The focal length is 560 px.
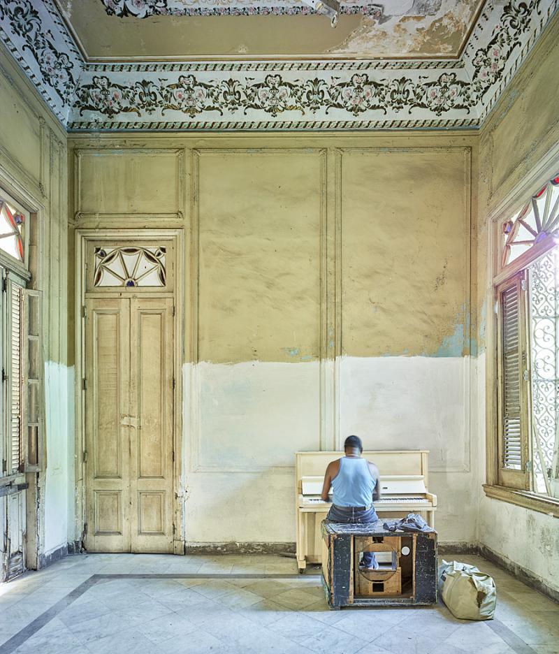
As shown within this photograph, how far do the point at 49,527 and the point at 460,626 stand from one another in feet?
12.0

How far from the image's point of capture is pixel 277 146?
5781 mm

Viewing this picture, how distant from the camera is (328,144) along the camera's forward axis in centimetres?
578

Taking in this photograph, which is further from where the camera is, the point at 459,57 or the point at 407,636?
the point at 459,57

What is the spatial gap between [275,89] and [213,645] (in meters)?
4.93

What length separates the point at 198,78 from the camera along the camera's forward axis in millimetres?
5613

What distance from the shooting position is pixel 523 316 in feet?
15.9

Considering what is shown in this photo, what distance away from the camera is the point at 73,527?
5.51 meters

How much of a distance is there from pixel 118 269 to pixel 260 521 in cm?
293

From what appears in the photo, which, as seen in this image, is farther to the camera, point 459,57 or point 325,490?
point 459,57

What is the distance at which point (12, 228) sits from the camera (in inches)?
191

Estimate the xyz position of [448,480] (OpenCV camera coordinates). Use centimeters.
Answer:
(168, 153, 554)

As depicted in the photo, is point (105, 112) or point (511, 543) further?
point (105, 112)

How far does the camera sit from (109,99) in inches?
225

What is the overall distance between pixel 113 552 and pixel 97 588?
102cm

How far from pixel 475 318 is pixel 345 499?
95.2 inches

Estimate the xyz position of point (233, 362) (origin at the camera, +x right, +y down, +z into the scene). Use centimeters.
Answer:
(-47, 36, 563)

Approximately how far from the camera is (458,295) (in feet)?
18.6

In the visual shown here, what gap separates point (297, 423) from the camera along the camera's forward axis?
5590mm

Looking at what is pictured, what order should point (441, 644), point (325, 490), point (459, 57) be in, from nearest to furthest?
point (441, 644)
point (325, 490)
point (459, 57)

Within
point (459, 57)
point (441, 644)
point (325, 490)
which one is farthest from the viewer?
point (459, 57)

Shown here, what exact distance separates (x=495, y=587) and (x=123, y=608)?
2.86 m

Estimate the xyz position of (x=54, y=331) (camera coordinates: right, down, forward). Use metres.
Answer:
(-2.18, 0.04, 5.40)
